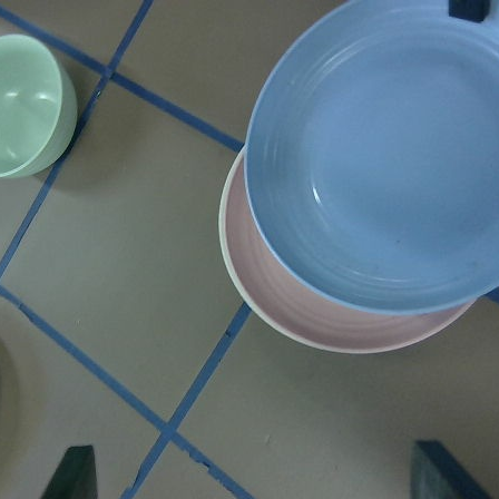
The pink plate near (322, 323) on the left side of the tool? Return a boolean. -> false
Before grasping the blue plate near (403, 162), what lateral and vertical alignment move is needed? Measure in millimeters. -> right 117 and up 109
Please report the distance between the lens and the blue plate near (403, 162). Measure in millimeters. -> 345
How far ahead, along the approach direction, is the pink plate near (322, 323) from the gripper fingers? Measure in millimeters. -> 221
